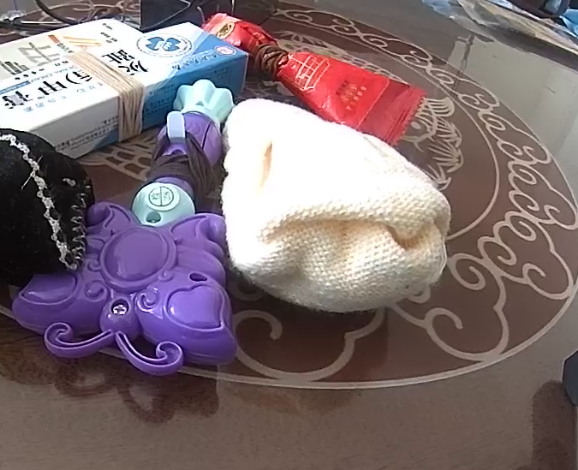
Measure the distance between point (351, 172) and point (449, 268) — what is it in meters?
0.08

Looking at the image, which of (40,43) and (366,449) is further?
(40,43)

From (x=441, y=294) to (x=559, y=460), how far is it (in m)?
0.07

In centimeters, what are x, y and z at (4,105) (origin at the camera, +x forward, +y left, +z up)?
(16.4, 9.6, 5.0)

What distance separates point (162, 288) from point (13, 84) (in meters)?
0.11

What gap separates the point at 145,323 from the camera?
119 mm

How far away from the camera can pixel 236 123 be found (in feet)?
0.60

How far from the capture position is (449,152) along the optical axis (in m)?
0.26

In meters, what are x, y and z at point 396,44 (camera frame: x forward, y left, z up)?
(0.368, -0.086, 0.139)

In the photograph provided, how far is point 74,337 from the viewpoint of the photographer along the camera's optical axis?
0.12m

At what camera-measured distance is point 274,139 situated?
14.9cm

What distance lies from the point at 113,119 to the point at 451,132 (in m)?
0.18

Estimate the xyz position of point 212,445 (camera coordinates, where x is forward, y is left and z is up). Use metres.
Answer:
(0.117, 0.017, -0.049)

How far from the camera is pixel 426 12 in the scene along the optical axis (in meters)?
0.48

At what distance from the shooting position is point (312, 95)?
0.765 feet

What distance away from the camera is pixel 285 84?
24.4 cm

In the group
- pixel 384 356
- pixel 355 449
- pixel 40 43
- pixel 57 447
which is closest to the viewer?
pixel 57 447

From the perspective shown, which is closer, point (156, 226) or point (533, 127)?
point (156, 226)

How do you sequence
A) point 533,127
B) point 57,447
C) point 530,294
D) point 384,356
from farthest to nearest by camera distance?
point 533,127, point 530,294, point 384,356, point 57,447

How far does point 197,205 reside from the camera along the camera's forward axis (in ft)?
0.51

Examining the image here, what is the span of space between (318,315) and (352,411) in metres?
0.03

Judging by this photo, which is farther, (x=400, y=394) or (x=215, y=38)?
(x=215, y=38)

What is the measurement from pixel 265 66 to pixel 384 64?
0.370 feet
